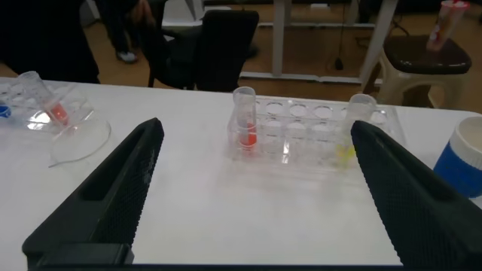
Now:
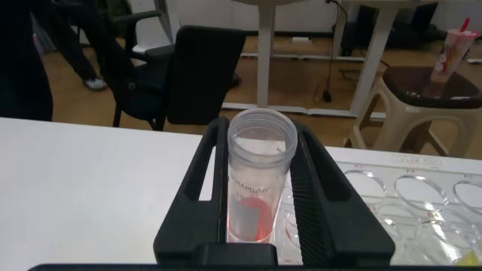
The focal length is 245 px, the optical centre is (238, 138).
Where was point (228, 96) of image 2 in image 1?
[246, 66]
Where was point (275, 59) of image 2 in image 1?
[293, 28]
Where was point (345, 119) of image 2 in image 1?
[353, 85]
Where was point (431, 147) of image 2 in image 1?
hidden
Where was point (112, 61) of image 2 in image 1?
[152, 41]
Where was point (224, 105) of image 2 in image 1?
[241, 74]
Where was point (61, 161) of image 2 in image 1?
[145, 109]
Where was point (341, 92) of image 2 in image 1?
[353, 60]
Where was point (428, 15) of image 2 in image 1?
out of view
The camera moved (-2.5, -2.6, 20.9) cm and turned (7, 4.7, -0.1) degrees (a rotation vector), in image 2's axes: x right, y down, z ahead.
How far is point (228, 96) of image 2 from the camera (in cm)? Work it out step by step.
In image 1: (246, 66)
Lens distortion: small
With the camera's turn undone = (246, 66) rotated by (-7, -4.7, 0.1) degrees = (226, 98)
Parallax in x = 226 - 228 = -2 px, too small to triangulate
Depth by eye ~ 180.9 cm
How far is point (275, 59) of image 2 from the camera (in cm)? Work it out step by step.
In image 1: (293, 28)
Lens distortion: small
With the camera's turn undone = (293, 28) rotated by (-7, -4.7, 0.1) degrees = (270, 64)
Parallax in x = 270 - 275 = -5 px, too small to triangulate
Depth by eye ~ 230.2 cm
